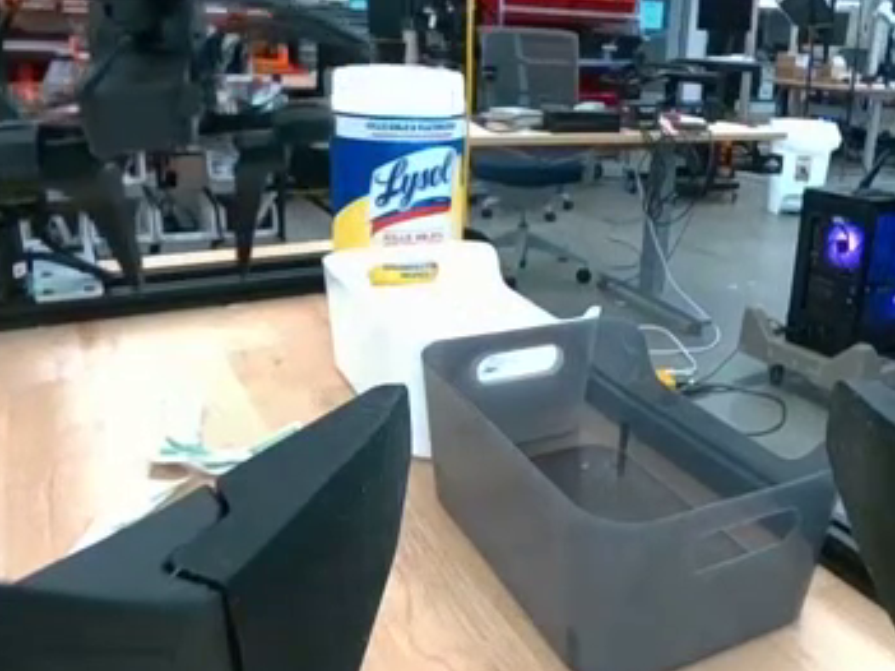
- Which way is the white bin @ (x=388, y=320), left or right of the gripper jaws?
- left
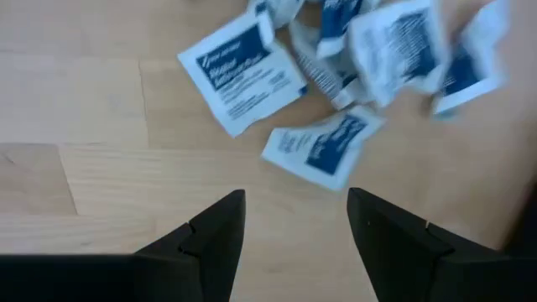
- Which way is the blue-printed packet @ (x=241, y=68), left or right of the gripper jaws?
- left
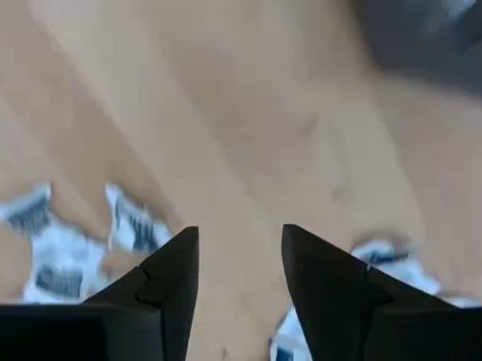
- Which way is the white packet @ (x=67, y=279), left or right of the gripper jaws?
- left
